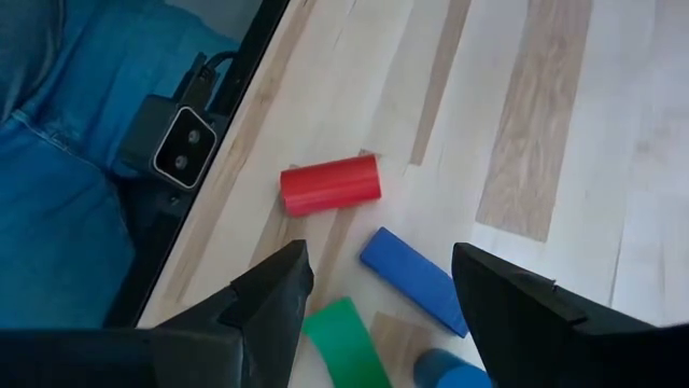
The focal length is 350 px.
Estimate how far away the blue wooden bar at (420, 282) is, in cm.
20.7
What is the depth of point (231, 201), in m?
0.241
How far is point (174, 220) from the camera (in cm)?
23.8
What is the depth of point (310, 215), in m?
0.235
